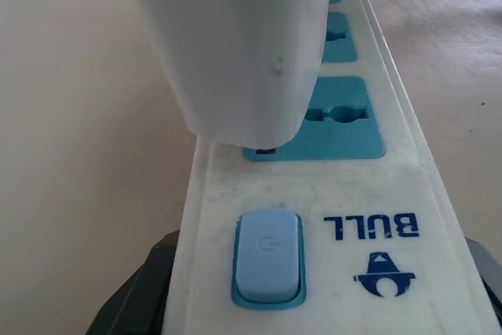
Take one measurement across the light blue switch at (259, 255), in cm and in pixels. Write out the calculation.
Physical span: about 1.1 cm
Opposite edges: (236, 255), (299, 255)
Apparent span = 299 - 236 = 63 px
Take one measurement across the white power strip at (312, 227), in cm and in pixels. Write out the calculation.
Physical span: about 5.9 cm
Opposite edges: (170, 284), (439, 177)
Apparent span = sqrt((439 - 170)^2 + (284 - 177)^2) = 289 px
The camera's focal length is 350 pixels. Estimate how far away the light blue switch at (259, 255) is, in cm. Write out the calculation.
Distance = focal length * physical span / apparent span = 350 * 1.1 / 63 = 6.1 cm
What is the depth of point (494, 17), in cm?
19.0
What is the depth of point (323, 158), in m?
0.08
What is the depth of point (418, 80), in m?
0.16
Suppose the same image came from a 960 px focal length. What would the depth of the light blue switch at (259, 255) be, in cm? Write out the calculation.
Distance = focal length * physical span / apparent span = 960 * 1.1 / 63 = 16.8 cm
